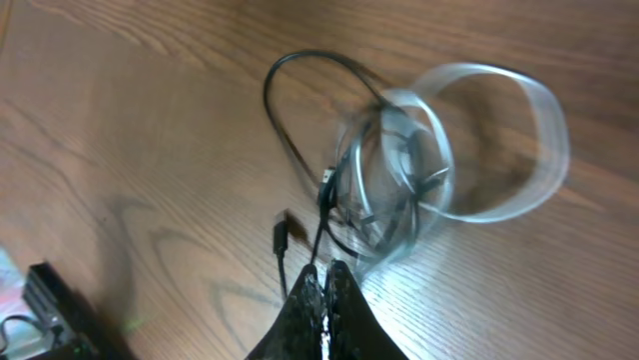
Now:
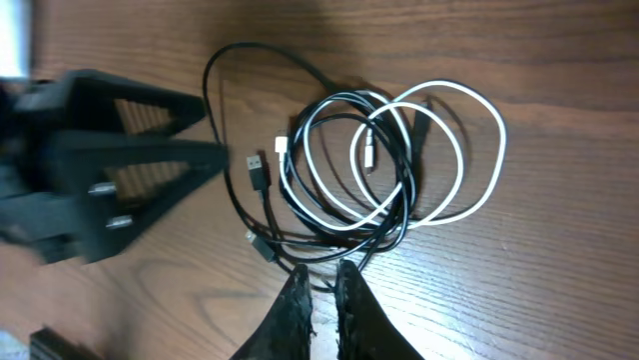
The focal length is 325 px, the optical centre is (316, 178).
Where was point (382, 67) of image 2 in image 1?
[508, 112]
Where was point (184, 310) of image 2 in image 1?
[197, 294]
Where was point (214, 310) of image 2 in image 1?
[230, 306]
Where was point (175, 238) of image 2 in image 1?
[208, 218]
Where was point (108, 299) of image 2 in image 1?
[118, 256]
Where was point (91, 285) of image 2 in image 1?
[103, 236]
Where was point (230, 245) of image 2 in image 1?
[268, 246]
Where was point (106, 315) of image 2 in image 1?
[111, 271]
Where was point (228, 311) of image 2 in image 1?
[245, 312]
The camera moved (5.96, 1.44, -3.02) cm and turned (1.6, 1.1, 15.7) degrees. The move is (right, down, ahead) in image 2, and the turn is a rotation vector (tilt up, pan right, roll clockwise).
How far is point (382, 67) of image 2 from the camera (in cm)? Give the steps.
Same point in image 1: (508, 112)
Lens distortion: small
With the camera's turn undone = (508, 112) rotated by (-1.6, -1.1, -15.7) degrees = (475, 74)
Disparity in x = 475 − 382 = 93 px
Pixels from centre = 475 − 316 = 159 px
Depth = (focal length × move right − pixels from centre × move ahead) ÷ disparity = (325 × 5.96 − 159 × (-3.02)) ÷ 93 = (1937 − (-480.18)) ÷ 93 = 2417.18 ÷ 93 = 26.0 cm
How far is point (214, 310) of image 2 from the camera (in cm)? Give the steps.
Same point in image 1: (230, 306)
Lens distortion: small
With the camera's turn undone = (230, 306) rotated by (-1.6, -1.1, -15.7) degrees = (262, 337)
Disparity in x = 262 − 214 = 48 px
Pixels from centre = 262 − 316 = -54 px
Depth = (focal length × move right − pixels from centre × move ahead) ÷ disparity = (325 × 5.96 − (-54) × (-3.02)) ÷ 48 = (1937 − 163.08) ÷ 48 = 1773.92 ÷ 48 = 37.0 cm
